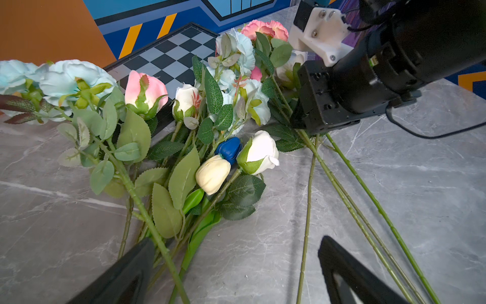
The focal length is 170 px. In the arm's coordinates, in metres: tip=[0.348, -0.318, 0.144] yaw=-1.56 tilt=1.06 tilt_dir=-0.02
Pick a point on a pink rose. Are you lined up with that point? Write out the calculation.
Pink rose: at (276, 25)
Spot straight below the gripper: (233, 259)
Error right in the image ≈ 0.066 m
Error up in the image ≈ 0.308 m
Image right, in the arm's axes = (cos(yaw), sin(yaw)) = (cos(-1.56), sin(-1.56)) = (0.011, -1.000)
Image up, in the arm's axes = (-sin(yaw), cos(yaw)) = (1.000, 0.011)
Move = error right × image right + error up × image up = 0.066 × (0.011, -1.000) + 0.308 × (1.000, 0.011) = (0.309, -0.063) m
New position = tip + move = (0.348, -0.318) + (0.309, -0.063) = (0.657, -0.381) m
Distance to move = √(0.309² + (-0.063)²) = 0.315 m
Lined up (within 0.02 m)? 0.315 ≥ 0.02, so no
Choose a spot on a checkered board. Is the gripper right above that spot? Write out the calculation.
Checkered board: at (164, 59)
Spot straight below the gripper: (233, 259)
Error right in the image ≈ -0.138 m
Error up in the image ≈ 0.310 m
Image right, in the arm's axes = (cos(yaw), sin(yaw)) = (cos(-1.56), sin(-1.56)) = (0.011, -1.000)
Image up, in the arm's axes = (-sin(yaw), cos(yaw)) = (1.000, 0.011)
Move = error right × image right + error up × image up = -0.138 × (0.011, -1.000) + 0.310 × (1.000, 0.011) = (0.308, 0.141) m
New position = tip + move = (0.348, -0.318) + (0.308, 0.141) = (0.656, -0.177) m
Distance to move = √(0.308² + 0.141²) = 0.339 m
Lined up (within 0.02 m)? 0.339 ≥ 0.02, so no
